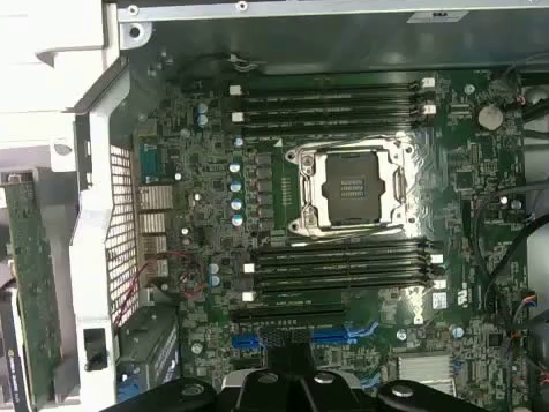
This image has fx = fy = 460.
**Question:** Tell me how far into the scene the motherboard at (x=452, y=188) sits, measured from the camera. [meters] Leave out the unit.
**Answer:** 0.366

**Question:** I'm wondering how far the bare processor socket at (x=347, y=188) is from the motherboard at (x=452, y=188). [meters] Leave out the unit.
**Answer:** 0.086

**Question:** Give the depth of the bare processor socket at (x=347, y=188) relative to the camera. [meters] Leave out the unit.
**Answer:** 0.359

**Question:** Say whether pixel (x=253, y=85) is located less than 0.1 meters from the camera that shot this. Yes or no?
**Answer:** no

